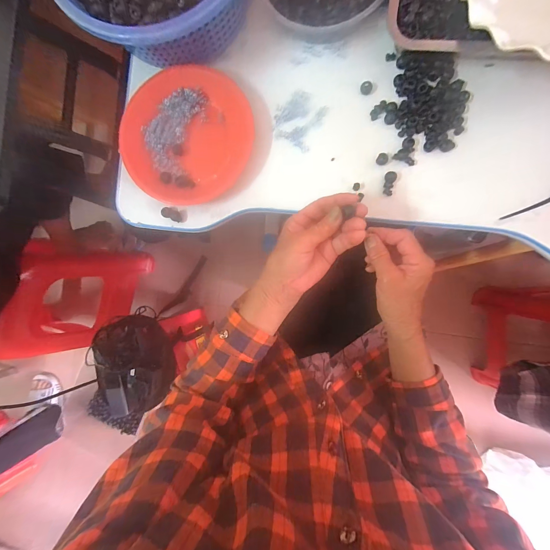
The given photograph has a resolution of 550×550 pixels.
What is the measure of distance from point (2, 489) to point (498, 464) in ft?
5.875

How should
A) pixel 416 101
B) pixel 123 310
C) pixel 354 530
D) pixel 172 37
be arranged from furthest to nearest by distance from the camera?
pixel 123 310 → pixel 416 101 → pixel 172 37 → pixel 354 530

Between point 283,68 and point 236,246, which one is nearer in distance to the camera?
point 283,68

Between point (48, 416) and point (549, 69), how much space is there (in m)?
1.611

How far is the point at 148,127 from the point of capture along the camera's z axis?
1.315ft

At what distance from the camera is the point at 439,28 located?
345 millimetres

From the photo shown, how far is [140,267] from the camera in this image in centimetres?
101.7

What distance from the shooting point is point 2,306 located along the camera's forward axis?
0.604 metres

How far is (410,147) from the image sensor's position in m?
0.365

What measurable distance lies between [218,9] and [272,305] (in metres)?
0.363

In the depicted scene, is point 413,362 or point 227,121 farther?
point 227,121

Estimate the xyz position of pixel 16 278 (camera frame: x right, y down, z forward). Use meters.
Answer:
(-0.592, 0.008, 0.610)

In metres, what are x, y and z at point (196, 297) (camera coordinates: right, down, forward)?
(-0.305, 0.089, 1.040)

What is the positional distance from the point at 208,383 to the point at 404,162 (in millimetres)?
399

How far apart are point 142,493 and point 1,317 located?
0.672m

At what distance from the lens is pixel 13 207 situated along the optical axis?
0.527 meters

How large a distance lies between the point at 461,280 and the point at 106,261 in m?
1.220

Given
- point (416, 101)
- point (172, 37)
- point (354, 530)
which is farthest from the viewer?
point (416, 101)

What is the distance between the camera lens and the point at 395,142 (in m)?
0.369

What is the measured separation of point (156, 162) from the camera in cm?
40.9

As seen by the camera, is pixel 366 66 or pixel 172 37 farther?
pixel 366 66

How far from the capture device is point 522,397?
0.617 metres

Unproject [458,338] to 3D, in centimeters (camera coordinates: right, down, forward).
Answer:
(66.9, 23.1, 97.2)
